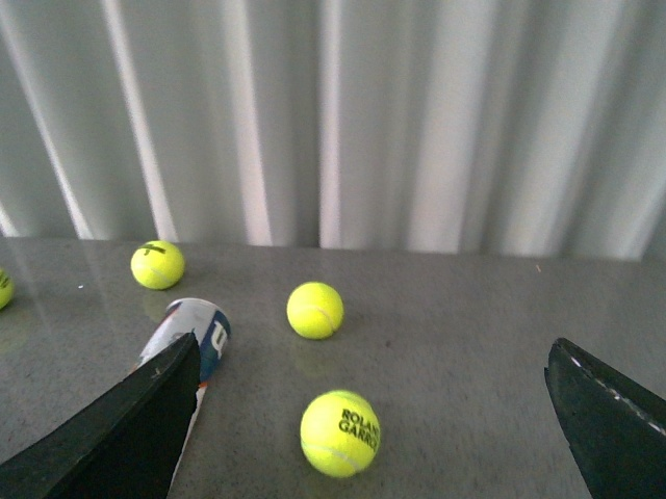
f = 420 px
How far should the end effector advance along its axis to be level with the tennis ball seen at <340, 434>?
A. 0.251 m
B. 0.134 m
B. 0.134 m
How far is the tennis ball seen at <340, 434> displaced sideways from the gripper fingers?
0.003 m to the left.
